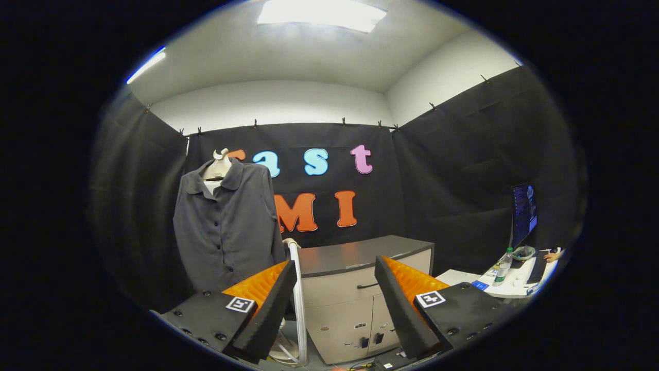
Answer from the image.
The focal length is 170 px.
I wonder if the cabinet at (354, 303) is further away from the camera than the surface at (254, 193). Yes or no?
no
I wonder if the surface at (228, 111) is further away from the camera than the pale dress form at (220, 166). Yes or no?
yes
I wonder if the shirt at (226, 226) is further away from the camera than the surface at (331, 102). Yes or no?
no
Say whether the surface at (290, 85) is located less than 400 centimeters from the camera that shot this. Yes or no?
yes
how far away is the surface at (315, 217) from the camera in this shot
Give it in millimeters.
1341 millimeters
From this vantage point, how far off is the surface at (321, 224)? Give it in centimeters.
134.2 centimeters
